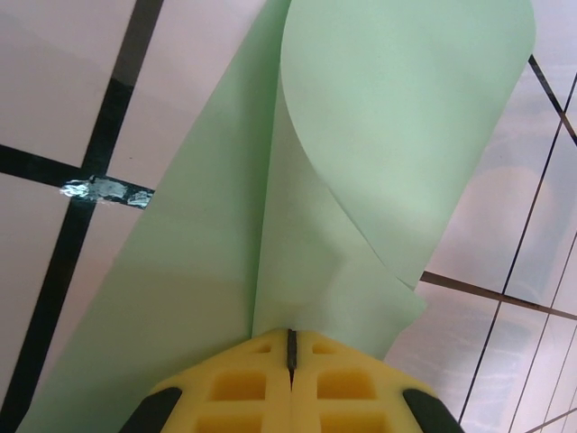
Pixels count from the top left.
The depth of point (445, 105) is 12 cm.
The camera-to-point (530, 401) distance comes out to 27 cm.
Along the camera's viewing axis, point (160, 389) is 6 cm out.
